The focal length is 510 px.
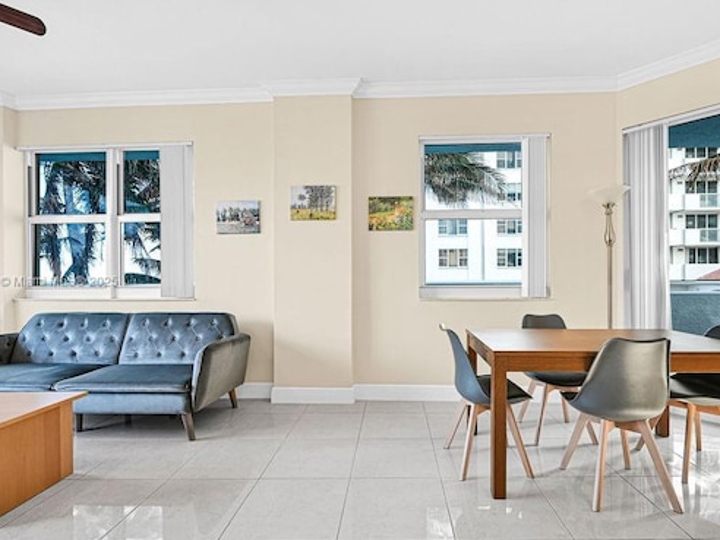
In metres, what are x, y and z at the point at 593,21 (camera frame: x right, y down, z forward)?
(1.64, -1.74, 3.52)

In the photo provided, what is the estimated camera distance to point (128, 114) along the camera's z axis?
202 inches

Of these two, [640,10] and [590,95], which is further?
[590,95]

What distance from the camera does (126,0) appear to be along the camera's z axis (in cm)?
342

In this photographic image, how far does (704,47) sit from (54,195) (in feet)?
19.7

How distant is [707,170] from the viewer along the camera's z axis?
4.00 metres

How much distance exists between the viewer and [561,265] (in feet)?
15.0

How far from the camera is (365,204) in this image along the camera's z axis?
4.79m

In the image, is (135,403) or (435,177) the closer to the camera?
(135,403)

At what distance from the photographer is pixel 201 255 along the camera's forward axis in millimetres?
4985

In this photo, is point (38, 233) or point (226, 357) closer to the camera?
point (226, 357)

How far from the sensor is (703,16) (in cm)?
342

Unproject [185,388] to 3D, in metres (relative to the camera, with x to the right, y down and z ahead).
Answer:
(-1.23, 0.84, 3.69)

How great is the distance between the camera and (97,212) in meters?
5.27

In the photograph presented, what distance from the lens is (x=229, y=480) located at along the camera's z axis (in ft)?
9.57

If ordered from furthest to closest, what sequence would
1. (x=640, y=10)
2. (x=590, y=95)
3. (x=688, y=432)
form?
1. (x=590, y=95)
2. (x=640, y=10)
3. (x=688, y=432)

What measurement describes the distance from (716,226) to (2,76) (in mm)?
6194

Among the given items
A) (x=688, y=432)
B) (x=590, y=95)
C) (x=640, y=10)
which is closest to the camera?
(x=688, y=432)

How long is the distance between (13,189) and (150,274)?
1528mm

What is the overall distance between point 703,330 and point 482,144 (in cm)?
252

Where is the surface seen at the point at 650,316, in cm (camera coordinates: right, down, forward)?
(250, 40, 424)

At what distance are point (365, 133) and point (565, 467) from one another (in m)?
3.29

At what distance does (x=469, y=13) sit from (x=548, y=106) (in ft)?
5.03
